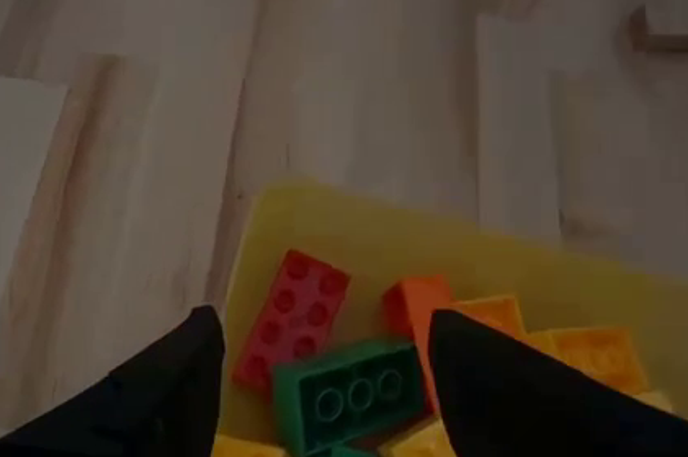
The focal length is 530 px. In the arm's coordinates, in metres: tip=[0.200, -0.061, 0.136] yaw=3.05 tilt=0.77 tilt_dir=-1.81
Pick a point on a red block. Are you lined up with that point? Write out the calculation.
Red block: at (288, 338)
Going straight down, the gripper lands at: (271, 402)
Offset right in the picture ~ 0.008 m
Offset up in the picture ~ 0.028 m
Picture right, in the arm's axes = (cos(yaw), sin(yaw)) = (cos(3.05), sin(3.05)) = (-0.996, 0.091)
Picture up, in the arm's axes = (-sin(yaw), cos(yaw)) = (-0.091, -0.996)
Move = offset right * picture right + offset up * picture up = 0.008 * (-0.996, 0.091) + 0.028 * (-0.091, -0.996) = (-0.011, -0.027) m
Goal = tip + move = (0.200, -0.061) + (-0.011, -0.027) = (0.189, -0.088) m
Distance to move = sqrt((-0.011)**2 + (-0.027)**2) = 0.029 m
Lined up (within 0.02 m)? 0.029 >= 0.02, so no
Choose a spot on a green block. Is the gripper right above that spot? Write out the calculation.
Green block: at (347, 394)
Going straight down, the gripper lands at: (271, 402)
Offset right in the picture ~ 0.029 m
Offset up in the picture ~ 0.004 m
Picture right, in the arm's axes = (cos(yaw), sin(yaw)) = (cos(3.05), sin(3.05)) = (-0.996, 0.091)
Picture up, in the arm's axes = (-sin(yaw), cos(yaw)) = (-0.091, -0.996)
Move = offset right * picture right + offset up * picture up = 0.029 * (-0.996, 0.091) + 0.004 * (-0.091, -0.996) = (-0.029, -0.001) m
Goal = tip + move = (0.200, -0.061) + (-0.029, -0.001) = (0.171, -0.062) m
Distance to move = sqrt((-0.029)**2 + (-0.001)**2) = 0.029 m
Lined up (within 0.02 m)? 0.029 >= 0.02, so no
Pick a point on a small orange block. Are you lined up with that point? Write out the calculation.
Small orange block: at (594, 348)
Going straight down, the gripper lands at: (271, 402)
Offset right in the picture ~ 0.140 m
Offset up in the picture ~ 0.024 m
Picture right, in the arm's axes = (cos(yaw), sin(yaw)) = (cos(3.05), sin(3.05)) = (-0.996, 0.091)
Picture up, in the arm's axes = (-sin(yaw), cos(yaw)) = (-0.091, -0.996)
Move = offset right * picture right + offset up * picture up = 0.140 * (-0.996, 0.091) + 0.024 * (-0.091, -0.996) = (-0.142, -0.011) m
Goal = tip + move = (0.200, -0.061) + (-0.142, -0.011) = (0.058, -0.072) m
Distance to move = sqrt((-0.142)**2 + (-0.011)**2) = 0.142 m
Lined up (within 0.02 m)? 0.142 >= 0.02, so no
